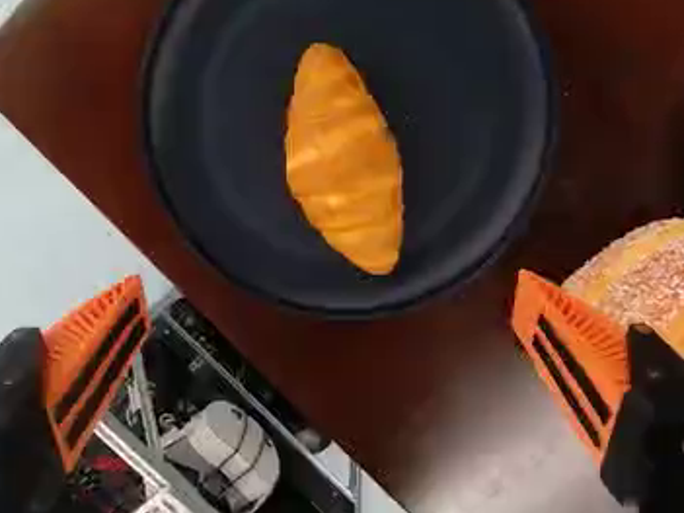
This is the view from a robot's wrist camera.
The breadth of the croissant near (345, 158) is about 7 cm.
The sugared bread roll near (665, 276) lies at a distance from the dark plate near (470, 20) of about 18 cm.
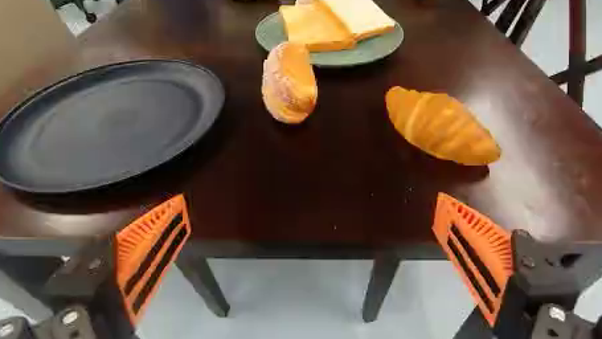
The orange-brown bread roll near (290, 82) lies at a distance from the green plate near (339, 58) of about 17 cm.
